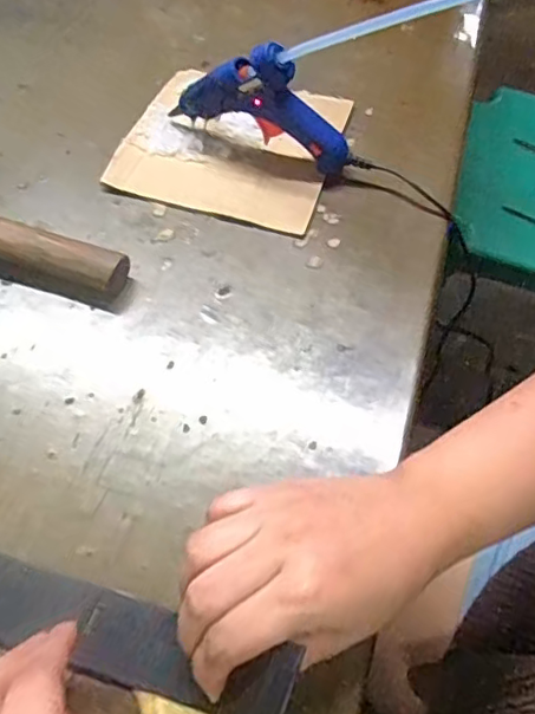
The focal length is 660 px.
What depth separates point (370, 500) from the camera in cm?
32.6

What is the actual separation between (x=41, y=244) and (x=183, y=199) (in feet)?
0.35

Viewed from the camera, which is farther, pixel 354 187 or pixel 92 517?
pixel 354 187

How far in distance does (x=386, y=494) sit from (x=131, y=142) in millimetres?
334

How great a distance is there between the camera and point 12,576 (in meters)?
0.36

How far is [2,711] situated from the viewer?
264mm

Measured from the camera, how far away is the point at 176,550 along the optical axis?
360 mm

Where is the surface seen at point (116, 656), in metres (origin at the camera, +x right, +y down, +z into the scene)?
(-0.066, 0.130, 0.337)

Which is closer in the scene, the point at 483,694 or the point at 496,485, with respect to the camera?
the point at 496,485

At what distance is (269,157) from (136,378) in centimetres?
20.8

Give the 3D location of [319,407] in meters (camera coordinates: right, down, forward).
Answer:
(0.031, 0.026, 0.396)

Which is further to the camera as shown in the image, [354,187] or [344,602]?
[354,187]

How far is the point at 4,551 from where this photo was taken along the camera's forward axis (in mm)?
362

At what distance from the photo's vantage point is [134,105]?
1.777 ft

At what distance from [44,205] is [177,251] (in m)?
0.11

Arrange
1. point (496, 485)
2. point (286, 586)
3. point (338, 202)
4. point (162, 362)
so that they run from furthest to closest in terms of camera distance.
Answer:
point (338, 202) > point (162, 362) > point (496, 485) > point (286, 586)

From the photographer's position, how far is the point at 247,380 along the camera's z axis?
40.7 cm

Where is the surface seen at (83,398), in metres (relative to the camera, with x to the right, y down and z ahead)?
(-0.104, 0.020, 0.401)

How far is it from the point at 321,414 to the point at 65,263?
7.28 inches

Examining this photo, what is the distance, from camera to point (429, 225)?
1.554 feet

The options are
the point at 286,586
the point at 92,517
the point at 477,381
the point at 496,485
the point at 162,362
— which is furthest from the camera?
the point at 477,381

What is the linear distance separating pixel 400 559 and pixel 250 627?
0.07m

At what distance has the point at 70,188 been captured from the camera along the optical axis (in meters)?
0.49
